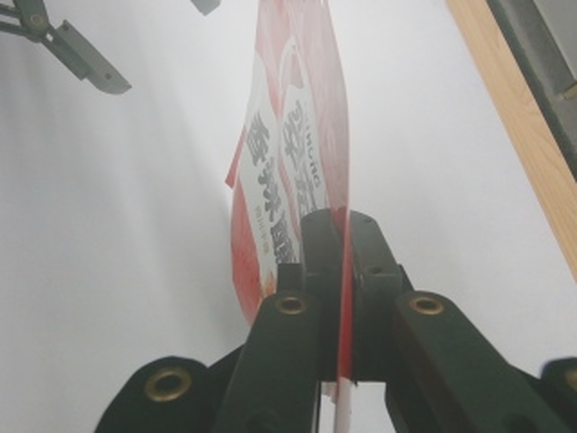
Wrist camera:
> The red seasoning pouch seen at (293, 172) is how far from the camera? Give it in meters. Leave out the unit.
0.145
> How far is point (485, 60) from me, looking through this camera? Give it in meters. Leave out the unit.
0.461
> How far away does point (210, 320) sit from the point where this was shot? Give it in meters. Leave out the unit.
0.292
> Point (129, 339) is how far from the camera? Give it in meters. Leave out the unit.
0.277
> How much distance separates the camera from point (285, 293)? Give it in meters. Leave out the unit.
0.077
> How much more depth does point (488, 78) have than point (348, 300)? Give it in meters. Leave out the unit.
0.372
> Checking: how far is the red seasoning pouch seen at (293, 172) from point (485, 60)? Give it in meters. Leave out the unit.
0.431
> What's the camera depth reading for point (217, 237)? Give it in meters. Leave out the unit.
0.313
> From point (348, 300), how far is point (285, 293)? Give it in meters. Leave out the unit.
0.014
